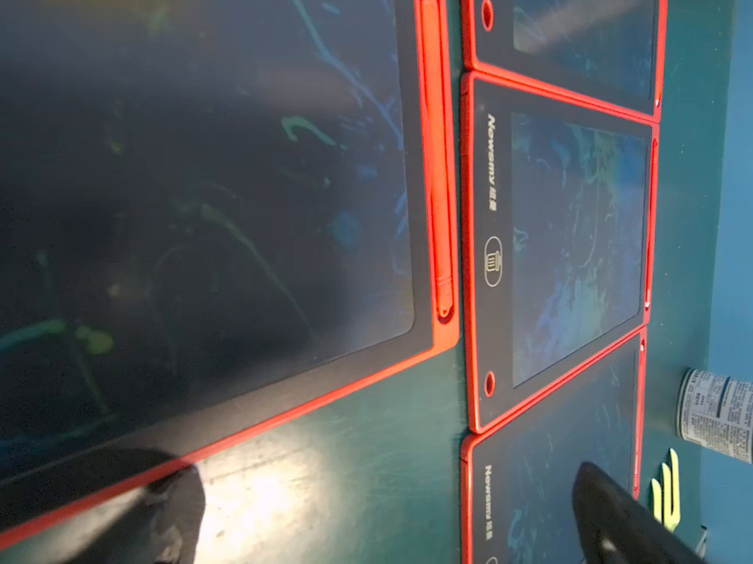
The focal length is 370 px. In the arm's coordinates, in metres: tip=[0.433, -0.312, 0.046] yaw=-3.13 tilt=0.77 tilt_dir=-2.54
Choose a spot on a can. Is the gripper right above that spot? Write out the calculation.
Can: pixel (724, 406)
Spot straight below the gripper: (330, 421)
Gap right in the picture ≈ 0.409 m
Gap up in the picture ≈ -0.103 m (as if seen from straight overhead; perspective puts the point's pixel above the landing spot)
Picture right, in the arm's axes = (cos(yaw), sin(yaw)) = (cos(-3.13), sin(-3.13)) = (-1.000, -0.012)
Picture up, in the arm's axes = (-sin(yaw), cos(yaw)) = (0.012, -1.000)
Move = gap right * picture right + gap up * picture up = 0.409 * (-1.000, -0.012) + (-0.103) * (0.012, -1.000) = (-0.410, 0.098) m
New position = tip + move = (0.433, -0.312) + (-0.410, 0.098) = (0.023, -0.214) m
Length of the move = sqrt((-0.410)^2 + 0.098^2) = 0.422 m
Lined up (within 0.02 m)? 0.422 >= 0.02, so no
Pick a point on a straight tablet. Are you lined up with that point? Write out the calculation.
Straight tablet: pixel (160, 235)
Spot straight below the gripper: (330, 421)
Gap right in the picture ≈ -0.044 m
Gap up in the picture ≈ 0.056 m
Picture right, in the arm's axes = (cos(yaw), sin(yaw)) = (cos(-3.13), sin(-3.13)) = (-1.000, -0.012)
Picture up, in the arm's axes = (-sin(yaw), cos(yaw)) = (0.012, -1.000)
Move = gap right * picture right + gap up * picture up = -0.044 * (-1.000, -0.012) + 0.056 * (0.012, -1.000) = (0.045, -0.055) m
New position = tip + move = (0.433, -0.312) + (0.045, -0.055) = (0.478, -0.367) m
Length of the move = sqrt(0.045^2 + (-0.055)^2) = 0.071 m
Lined up (within 0.02 m)? 0.071 >= 0.02, so no
